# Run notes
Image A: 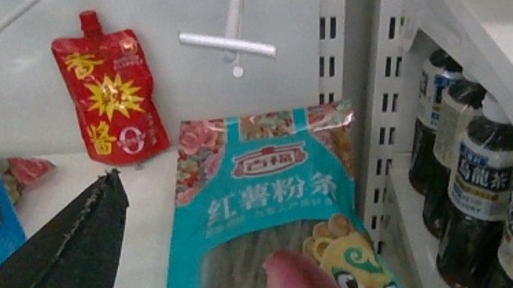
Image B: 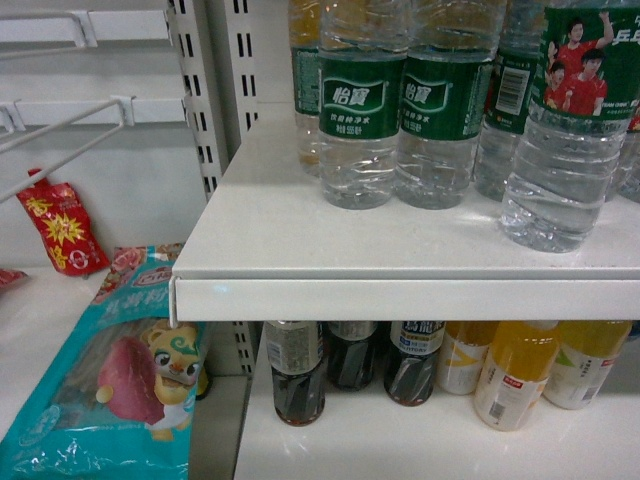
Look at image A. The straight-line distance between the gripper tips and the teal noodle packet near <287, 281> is 34.3 cm.
